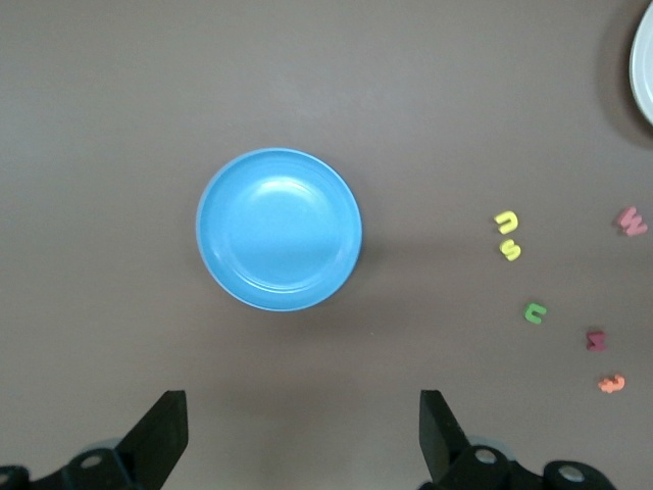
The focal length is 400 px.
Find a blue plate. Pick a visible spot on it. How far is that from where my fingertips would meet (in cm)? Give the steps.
Where the fingertips would meet: at (304, 399), depth ~ 16.4 cm
Blue plate: at (279, 230), depth ~ 49.3 cm
Ahead = object depth - fingertip depth = 49.3 - 16.4 = 32.9 cm
Right of the fingertips ~ -5.3 cm
Down from the fingertips ~ -8.6 cm
Total distance = sqrt(ahead**2 + right**2 + down**2) = sqrt(32.9**2 + (-5.3)**2 + (-8.6)**2) = 34.4 cm
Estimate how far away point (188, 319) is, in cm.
52.3
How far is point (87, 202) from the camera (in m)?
0.495
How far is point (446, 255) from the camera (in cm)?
50.0
